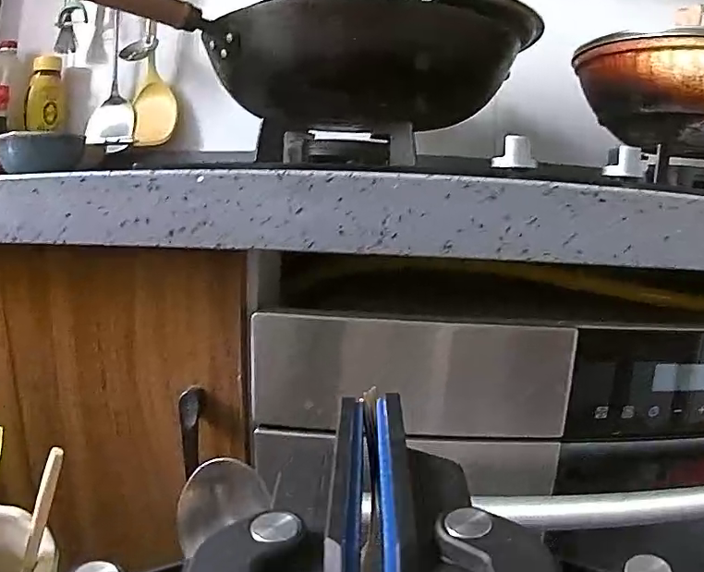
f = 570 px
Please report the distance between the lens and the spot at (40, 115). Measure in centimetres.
82.9 centimetres
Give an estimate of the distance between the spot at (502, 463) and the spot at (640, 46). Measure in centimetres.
43.1 centimetres
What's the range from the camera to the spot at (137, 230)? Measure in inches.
12.2 inches
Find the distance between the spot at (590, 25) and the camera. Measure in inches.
32.1 inches
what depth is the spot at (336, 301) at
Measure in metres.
0.357 metres
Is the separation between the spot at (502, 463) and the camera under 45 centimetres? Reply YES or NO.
YES
